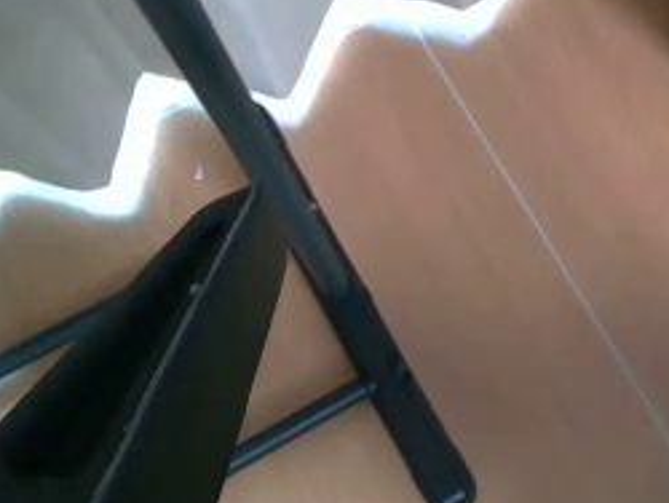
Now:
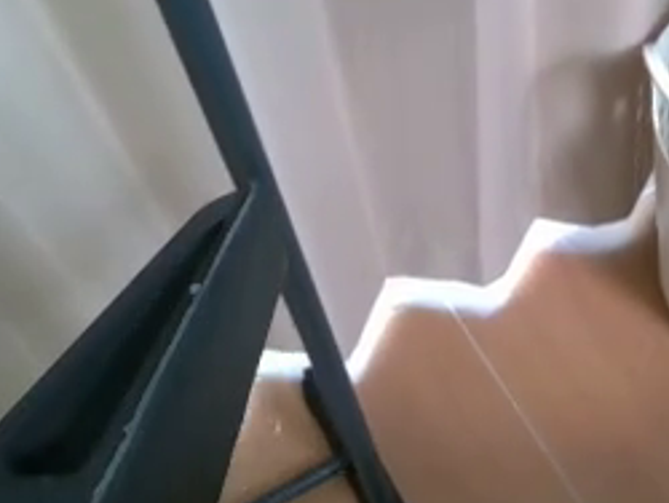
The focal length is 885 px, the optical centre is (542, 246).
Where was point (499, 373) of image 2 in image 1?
[477, 119]
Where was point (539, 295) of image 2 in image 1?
[529, 22]
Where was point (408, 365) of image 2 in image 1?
[363, 106]
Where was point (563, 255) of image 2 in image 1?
out of view
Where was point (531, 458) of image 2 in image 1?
[514, 227]
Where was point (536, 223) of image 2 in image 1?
out of view
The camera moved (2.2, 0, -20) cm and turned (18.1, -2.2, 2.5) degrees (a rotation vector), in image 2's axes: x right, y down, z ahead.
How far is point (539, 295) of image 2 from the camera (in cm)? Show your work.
Same point in image 1: (529, 22)
Lens distortion: small
Without the rotation = (529, 22) rotated by (-18.1, 2.2, -2.5) degrees = (560, 306)
Shift in x = 560 − 539 = 21 px
Pixels from centre = 560 − 542 = 18 px
Depth = (focal length × move right − pixels from centre × move ahead) / shift = (885 × 2.2 − 18 × (-20)) / 21 = (1947 − (-360)) / 21 = 2307 / 21 = 109.9 cm
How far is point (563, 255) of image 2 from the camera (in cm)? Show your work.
Same point in image 1: out of view, so can't triangulate
Depth by eye ≈ 112.8 cm
